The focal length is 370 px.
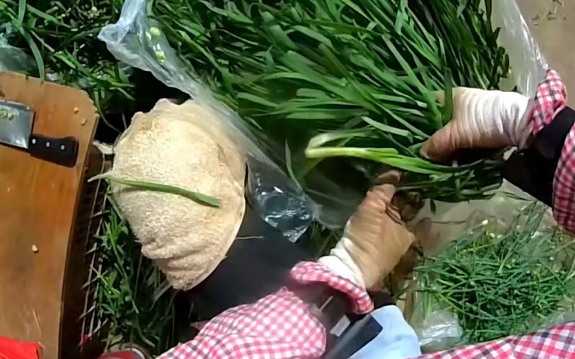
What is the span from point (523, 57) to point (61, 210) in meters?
0.700

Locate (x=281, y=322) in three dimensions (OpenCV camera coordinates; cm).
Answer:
(-0.6, 12.7, 31.5)

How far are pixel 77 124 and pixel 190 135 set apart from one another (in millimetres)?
233

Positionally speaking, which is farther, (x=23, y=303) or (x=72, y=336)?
(x=72, y=336)

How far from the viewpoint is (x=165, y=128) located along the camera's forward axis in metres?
0.369

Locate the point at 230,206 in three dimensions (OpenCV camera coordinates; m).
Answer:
(-0.057, 0.027, 0.366)

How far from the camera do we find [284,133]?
451 mm

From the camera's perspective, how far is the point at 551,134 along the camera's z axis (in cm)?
27.0

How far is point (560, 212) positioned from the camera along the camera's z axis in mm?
275

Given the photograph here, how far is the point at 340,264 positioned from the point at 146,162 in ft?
0.700

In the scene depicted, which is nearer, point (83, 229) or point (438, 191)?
point (438, 191)

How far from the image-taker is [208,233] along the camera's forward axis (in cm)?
34.6

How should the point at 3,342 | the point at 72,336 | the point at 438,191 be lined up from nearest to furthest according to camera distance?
the point at 438,191 → the point at 3,342 → the point at 72,336

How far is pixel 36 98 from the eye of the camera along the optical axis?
0.482 metres

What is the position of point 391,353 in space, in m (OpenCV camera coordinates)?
(0.114, 0.193, 0.368)

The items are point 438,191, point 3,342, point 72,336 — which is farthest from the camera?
point 72,336

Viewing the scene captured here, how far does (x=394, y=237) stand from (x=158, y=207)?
247 millimetres

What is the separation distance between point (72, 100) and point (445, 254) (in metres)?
0.776

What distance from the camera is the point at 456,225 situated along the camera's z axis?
75.4 cm

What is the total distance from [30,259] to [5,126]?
0.223 meters

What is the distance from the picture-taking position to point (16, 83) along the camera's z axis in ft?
1.568

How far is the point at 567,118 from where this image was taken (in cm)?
26.8
